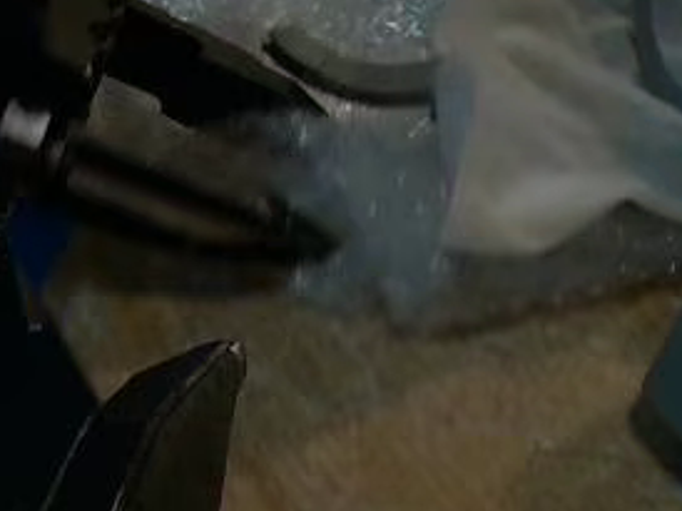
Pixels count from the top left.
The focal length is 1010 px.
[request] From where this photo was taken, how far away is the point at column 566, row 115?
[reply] Depth: 8.6 inches.
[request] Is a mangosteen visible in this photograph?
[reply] No, there is no mangosteen in view.
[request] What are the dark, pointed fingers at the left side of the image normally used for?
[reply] Grasping and holding objects.
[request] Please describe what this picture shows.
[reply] A dim, blurry close-up shows dark, pointed gripper fingers at the left, near a brownish surface with pale, crumpled material and shiny, translucent material beyond.
